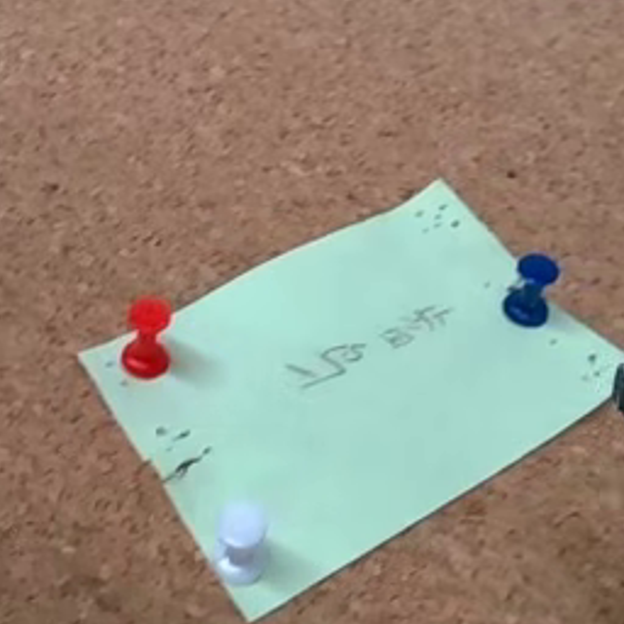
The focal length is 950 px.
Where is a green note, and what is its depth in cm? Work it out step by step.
Location: (357, 386)
Edges: (165, 483), (534, 256)
Apparent size = √((534 - 165)² + (483 - 256)²) = 433 px
True size ≈ 7.1 cm
Depth = focal length · true size / apparent size = 950 · 7.1 / 433 = 15.6 cm
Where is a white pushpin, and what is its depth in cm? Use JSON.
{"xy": [240, 539], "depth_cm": 12.3}
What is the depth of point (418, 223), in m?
0.173
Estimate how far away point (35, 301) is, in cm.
15.9
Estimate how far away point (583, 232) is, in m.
0.176
